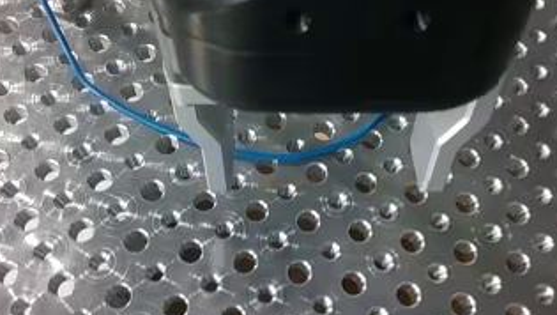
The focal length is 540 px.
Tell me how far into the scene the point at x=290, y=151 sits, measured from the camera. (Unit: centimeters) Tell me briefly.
The point at x=290, y=151 lies at roughly 21.6 cm from the camera.
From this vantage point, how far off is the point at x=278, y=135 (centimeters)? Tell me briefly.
From the lens, the point at x=278, y=135 is about 21.9 cm away.
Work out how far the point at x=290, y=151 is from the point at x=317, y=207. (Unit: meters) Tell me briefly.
From the point at x=290, y=151 to the point at x=317, y=207 it is 0.026 m.
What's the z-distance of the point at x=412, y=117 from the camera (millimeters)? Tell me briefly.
The estimated depth of the point at x=412, y=117 from the camera is 223 mm.
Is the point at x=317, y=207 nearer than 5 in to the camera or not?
nope
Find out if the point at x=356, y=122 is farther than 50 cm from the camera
nope
